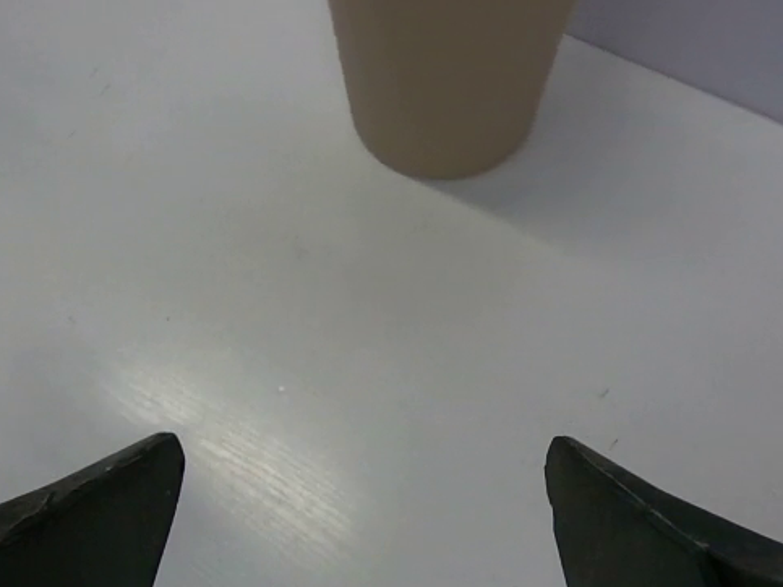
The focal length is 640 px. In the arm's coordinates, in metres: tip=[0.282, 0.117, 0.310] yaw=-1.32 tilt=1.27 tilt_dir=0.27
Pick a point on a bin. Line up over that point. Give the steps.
Bin: pixel (443, 73)
Going straight down, the gripper lands at: (398, 568)
Gap right in the picture ≈ 0.033 m
Gap up in the picture ≈ 0.291 m
Picture right, in the arm's axes = (cos(yaw), sin(yaw)) = (cos(-1.32), sin(-1.32)) = (0.248, -0.969)
Picture up, in the arm's axes = (-sin(yaw), cos(yaw)) = (0.969, 0.248)
Move = gap right × picture right + gap up × picture up = 0.033 × (0.248, -0.969) + 0.291 × (0.969, 0.248) = (0.290, 0.040) m
Target = tip + move = (0.282, 0.117) + (0.290, 0.040) = (0.572, 0.157) m
Length of the move = √(0.290² + 0.040²) = 0.293 m
Already lined up (within 0.02 m)? 0.293 ≥ 0.02, so no
